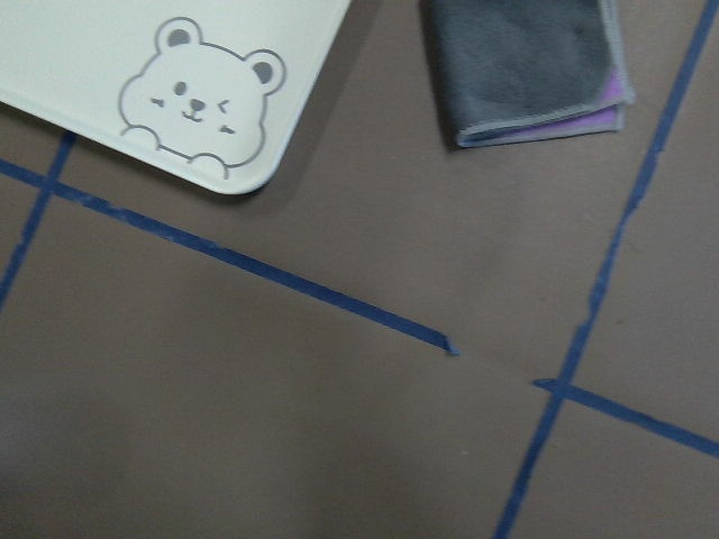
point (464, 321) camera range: 14.3 inches
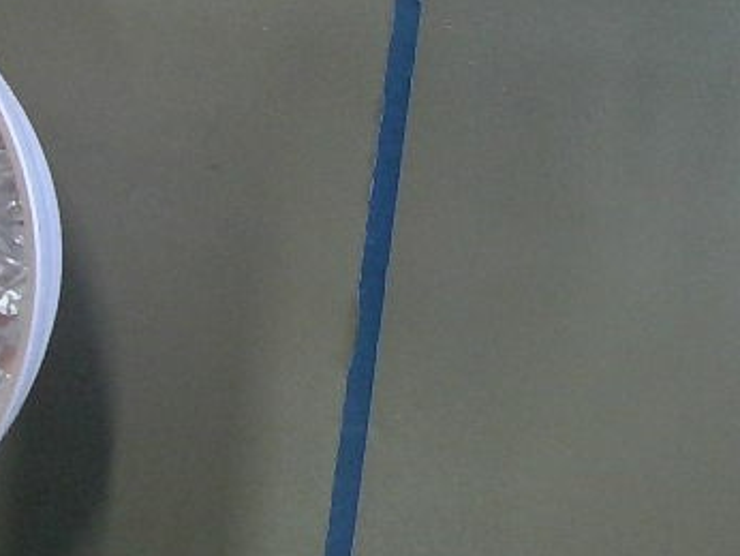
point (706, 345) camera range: 14.3 inches
